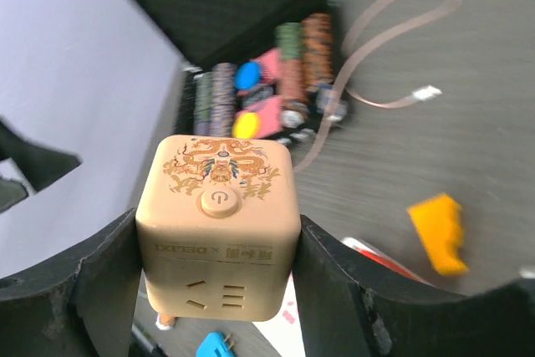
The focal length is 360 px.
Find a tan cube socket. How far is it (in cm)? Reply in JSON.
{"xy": [219, 227], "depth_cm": 11.8}
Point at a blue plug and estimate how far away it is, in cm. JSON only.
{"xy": [216, 354], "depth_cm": 50.9}
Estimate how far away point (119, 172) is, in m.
0.897
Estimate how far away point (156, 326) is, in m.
0.650
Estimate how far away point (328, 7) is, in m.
0.511
